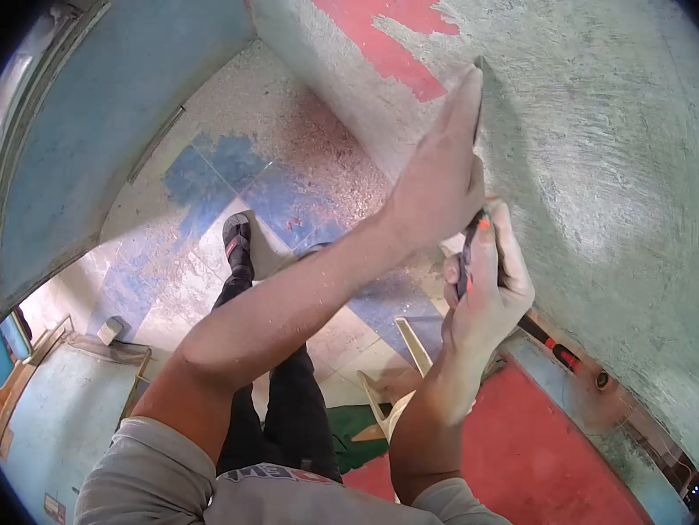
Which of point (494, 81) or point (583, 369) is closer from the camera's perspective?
point (494, 81)

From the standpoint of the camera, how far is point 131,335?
3.231ft

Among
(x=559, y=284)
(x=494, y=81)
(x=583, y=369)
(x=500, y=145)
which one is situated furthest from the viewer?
(x=583, y=369)

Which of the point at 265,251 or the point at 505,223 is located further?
the point at 265,251

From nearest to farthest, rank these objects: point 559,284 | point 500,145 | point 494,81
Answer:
point 494,81 < point 500,145 < point 559,284

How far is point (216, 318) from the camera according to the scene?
8.36 inches

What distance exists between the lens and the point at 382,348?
1.275 meters

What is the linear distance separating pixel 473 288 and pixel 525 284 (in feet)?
0.184

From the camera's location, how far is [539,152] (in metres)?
0.222

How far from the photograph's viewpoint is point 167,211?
870 mm

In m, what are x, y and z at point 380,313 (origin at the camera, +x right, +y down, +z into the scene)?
(0.140, 0.233, 1.207)

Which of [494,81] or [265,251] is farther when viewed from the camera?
[265,251]

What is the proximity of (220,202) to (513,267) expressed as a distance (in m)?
0.979

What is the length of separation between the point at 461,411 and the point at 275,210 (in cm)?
90.1

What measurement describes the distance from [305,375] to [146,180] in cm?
93.8

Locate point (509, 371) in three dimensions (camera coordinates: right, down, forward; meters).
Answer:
(1.065, 0.725, 1.459)

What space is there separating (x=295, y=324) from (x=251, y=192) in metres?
0.841

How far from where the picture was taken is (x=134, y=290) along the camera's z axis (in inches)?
36.99

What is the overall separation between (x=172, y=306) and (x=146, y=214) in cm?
42.6

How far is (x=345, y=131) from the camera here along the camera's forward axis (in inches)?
35.07

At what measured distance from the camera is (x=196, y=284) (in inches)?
39.46

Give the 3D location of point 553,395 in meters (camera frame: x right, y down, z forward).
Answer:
(1.025, 0.665, 0.936)

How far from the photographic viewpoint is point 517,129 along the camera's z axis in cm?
22.9
